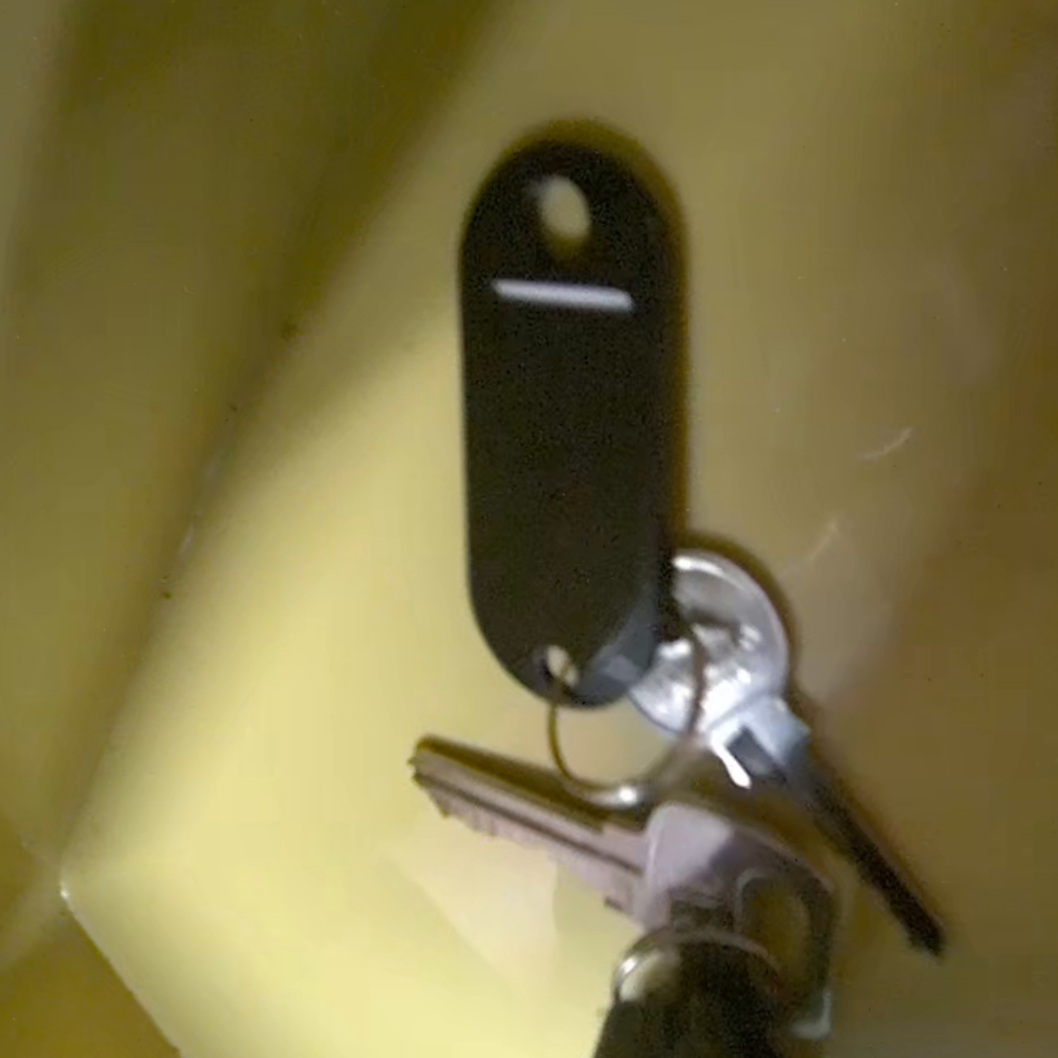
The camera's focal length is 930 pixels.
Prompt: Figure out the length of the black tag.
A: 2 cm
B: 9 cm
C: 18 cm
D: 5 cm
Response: D: 5 cm

